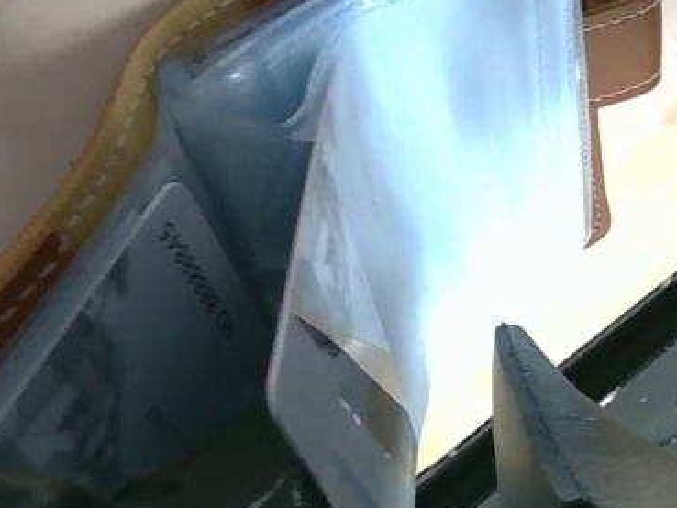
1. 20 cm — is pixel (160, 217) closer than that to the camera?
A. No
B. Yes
B
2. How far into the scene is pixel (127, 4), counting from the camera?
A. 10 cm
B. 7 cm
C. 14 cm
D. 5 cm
A
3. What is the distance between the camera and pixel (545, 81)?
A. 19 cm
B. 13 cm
B
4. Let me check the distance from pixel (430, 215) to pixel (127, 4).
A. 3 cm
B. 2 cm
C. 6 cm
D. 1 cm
C
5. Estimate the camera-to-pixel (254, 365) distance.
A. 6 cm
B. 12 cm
B
